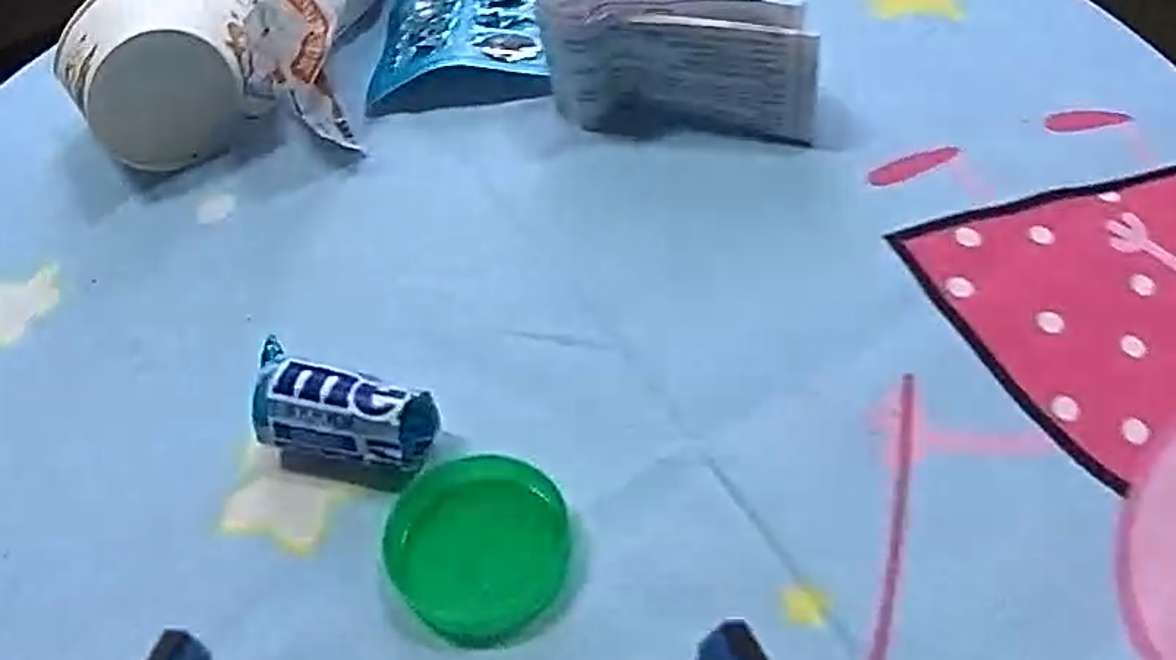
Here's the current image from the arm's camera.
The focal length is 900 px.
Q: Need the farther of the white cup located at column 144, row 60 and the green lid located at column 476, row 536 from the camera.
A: The white cup
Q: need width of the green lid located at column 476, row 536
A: About 3.7 centimetres
